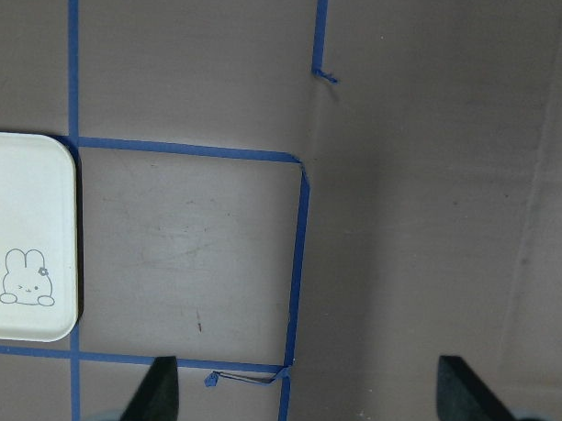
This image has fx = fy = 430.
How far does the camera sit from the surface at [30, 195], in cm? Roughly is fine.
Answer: Roughly 44 cm.
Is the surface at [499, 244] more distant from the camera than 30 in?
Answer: No.
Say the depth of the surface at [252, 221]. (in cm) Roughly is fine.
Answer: Looks like 45 cm.
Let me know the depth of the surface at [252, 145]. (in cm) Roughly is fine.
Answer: The surface at [252, 145] sits about 44 cm away.
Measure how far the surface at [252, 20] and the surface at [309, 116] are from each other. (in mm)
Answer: That's roughly 107 mm.
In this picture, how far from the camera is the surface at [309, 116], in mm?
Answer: About 433 mm.
